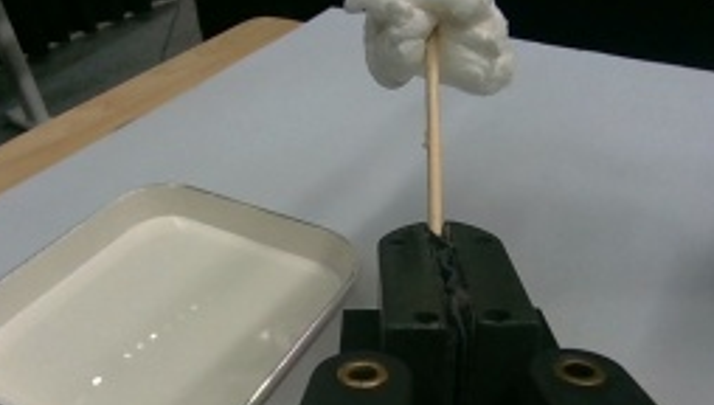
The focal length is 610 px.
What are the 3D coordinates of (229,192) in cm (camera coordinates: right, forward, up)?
(-7.8, 37.9, 0.5)

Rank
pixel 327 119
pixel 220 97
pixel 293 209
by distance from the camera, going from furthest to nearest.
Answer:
pixel 220 97 → pixel 327 119 → pixel 293 209

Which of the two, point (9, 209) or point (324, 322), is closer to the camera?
point (324, 322)

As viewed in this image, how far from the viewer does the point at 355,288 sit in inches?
11.92

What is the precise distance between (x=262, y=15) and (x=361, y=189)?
107.1cm

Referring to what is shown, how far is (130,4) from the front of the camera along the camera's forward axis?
2.512 metres

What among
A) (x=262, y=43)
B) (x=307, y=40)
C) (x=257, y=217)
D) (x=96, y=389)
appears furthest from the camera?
(x=262, y=43)

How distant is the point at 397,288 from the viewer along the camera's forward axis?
8.6 centimetres

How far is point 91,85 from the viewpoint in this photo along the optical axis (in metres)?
2.056

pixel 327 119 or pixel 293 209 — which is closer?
pixel 293 209

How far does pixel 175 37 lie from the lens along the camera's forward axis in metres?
2.364

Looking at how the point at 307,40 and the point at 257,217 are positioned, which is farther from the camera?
the point at 307,40

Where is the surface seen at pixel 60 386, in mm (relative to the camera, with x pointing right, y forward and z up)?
(-129, 262, -80)

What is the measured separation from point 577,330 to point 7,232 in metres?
0.319

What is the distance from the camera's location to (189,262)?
0.325 metres

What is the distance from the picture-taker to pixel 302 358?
0.267 metres

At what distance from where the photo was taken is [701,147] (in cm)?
39.2

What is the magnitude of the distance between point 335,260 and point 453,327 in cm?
23.0

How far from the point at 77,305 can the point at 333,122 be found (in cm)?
21.5

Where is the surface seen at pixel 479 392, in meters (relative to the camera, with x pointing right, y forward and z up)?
(0.016, 0.075, -0.024)

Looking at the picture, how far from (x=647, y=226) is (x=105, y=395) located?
0.940ft

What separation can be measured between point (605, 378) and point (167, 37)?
249.3cm

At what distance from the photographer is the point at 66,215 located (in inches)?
14.55
